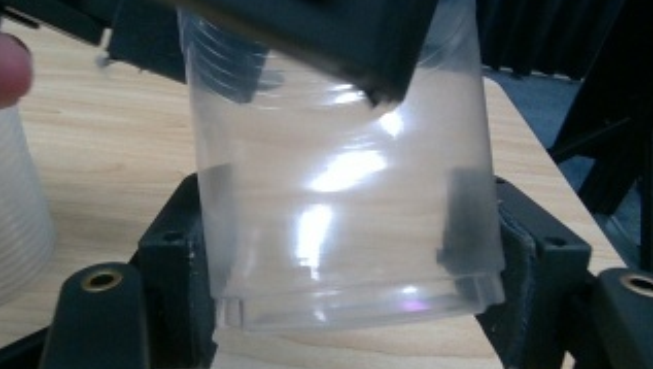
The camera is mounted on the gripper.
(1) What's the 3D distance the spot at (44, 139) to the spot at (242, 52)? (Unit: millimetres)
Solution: 295 mm
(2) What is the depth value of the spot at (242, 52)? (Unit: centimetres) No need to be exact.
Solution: 7 cm
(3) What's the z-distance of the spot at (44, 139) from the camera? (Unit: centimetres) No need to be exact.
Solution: 30 cm
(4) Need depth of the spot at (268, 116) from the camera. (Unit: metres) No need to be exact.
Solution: 0.07 m
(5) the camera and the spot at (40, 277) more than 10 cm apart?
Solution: yep
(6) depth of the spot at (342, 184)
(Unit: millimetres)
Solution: 70 mm
